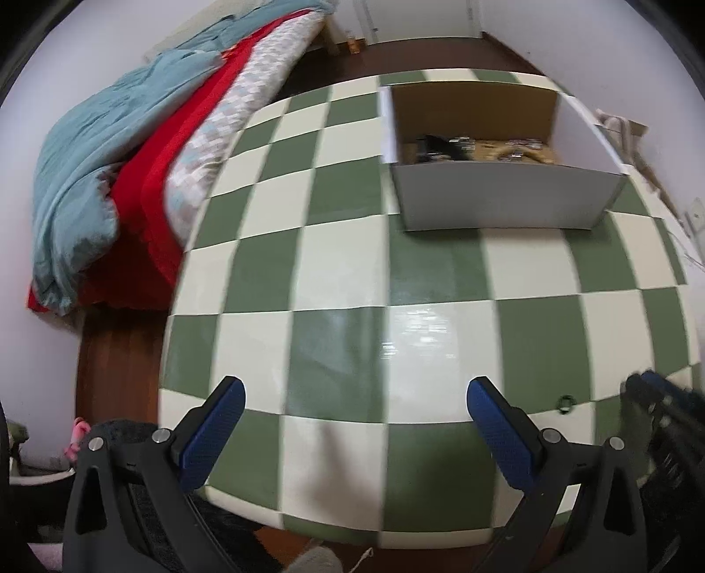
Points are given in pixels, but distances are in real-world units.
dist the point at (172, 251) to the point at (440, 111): 0.437 m
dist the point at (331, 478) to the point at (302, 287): 0.147 m
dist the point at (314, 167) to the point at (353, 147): 0.048 m
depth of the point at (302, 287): 0.214 m
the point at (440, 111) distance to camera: 0.202 m
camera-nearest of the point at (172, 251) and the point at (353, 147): The point at (353, 147)
